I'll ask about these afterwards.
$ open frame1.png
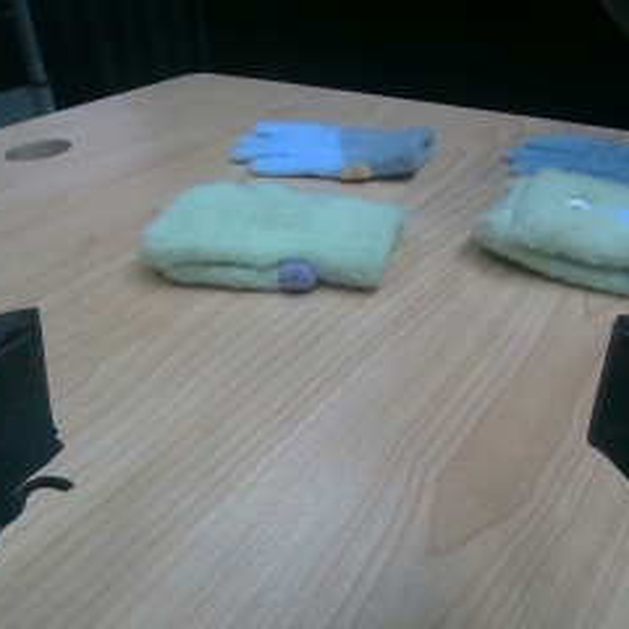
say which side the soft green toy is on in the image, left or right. right
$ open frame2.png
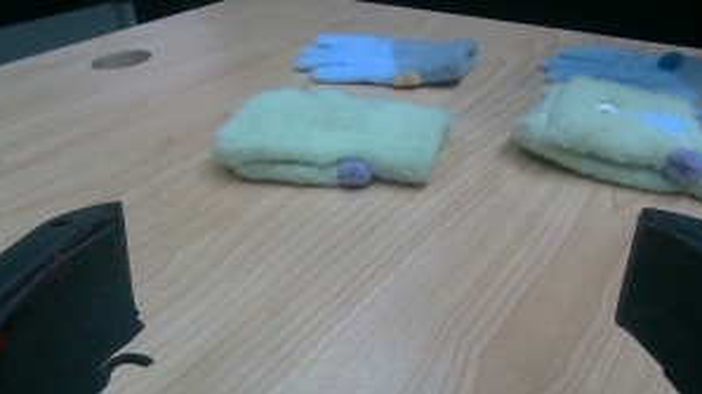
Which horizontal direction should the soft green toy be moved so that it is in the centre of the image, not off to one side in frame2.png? left
